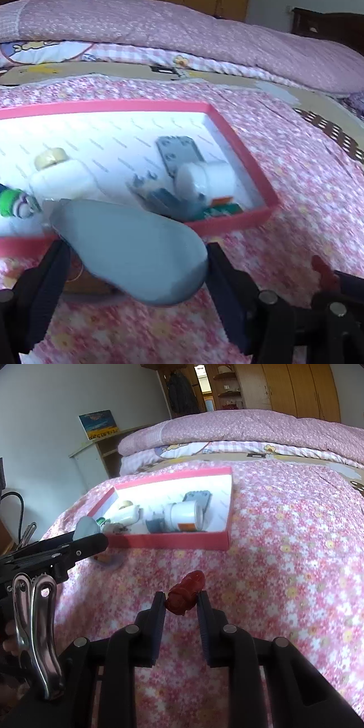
The white bottle at (207, 178) nearer to the lens than the green-and-blue toy at (7, 201)?
a: No
b: Yes
Answer:
a
The pink tray at (253, 170) nearer to the lens than the white charger at (61, 180)?
a: No
b: Yes
Answer:
a
Pixel (243, 293) nearer to the lens than the grey block at (180, 151)?
a: Yes
b: No
Answer:
a
Pixel (0, 22) nearer to the lens than pixel (125, 243)?
a: Yes
b: No
Answer:
b
Pixel (218, 38) nearer to the lens than pixel (179, 157)?
a: Yes
b: No
Answer:
b
Pixel (109, 109) nearer to the lens than pixel (35, 244)?
a: No
b: Yes
Answer:
a
How far is it from pixel (0, 22) over to the pink tray at (253, 170)?
a: 106.2 centimeters
b: 48.6 centimeters
c: 71.8 centimeters
d: 32.8 centimeters
Answer:
c
